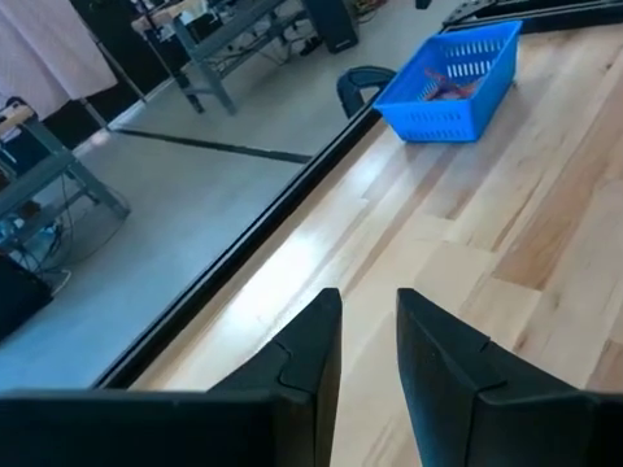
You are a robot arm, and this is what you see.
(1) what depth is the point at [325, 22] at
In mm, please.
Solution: 3332 mm
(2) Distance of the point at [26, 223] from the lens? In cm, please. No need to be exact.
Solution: 282 cm
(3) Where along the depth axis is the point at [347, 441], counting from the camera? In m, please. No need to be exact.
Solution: 0.26 m
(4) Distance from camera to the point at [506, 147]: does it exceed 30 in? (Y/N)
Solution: N
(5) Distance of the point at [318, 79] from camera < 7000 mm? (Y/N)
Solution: Y
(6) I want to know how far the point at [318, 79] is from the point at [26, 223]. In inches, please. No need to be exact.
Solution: 88 in
